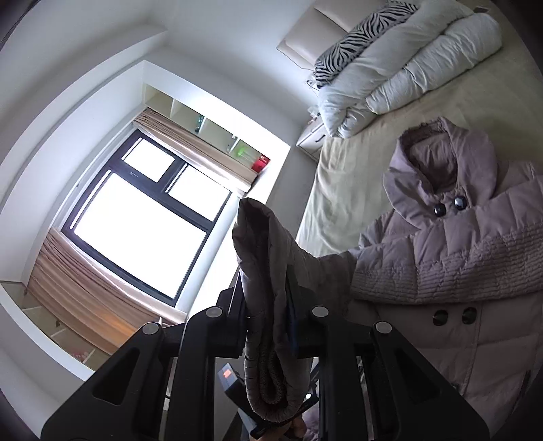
- Distance of pixel (x=218, y=42) relative to pixel (x=121, y=235) (feet)? No need to be exact. Just the number.
= 7
- Estimate the camera's range to pixel (x=218, y=42). Measure in feet. No need to be exact. Just the number.
= 5
- In terms of depth, which comes first from the camera: pixel (x=283, y=51) or pixel (x=211, y=171)?
= pixel (x=283, y=51)
- Tell me how far into the scene pixel (x=121, y=235) sits, measured from the camera. Measure in feet. No need to be exact. Just the number.
= 6
- How far does the camera sit from pixel (x=365, y=175) (feet)? No need to be exact. Just the number.
= 2
- In this picture, how far from the camera is pixel (x=187, y=168) (feet)? No need to be exact. Just the number.
= 8
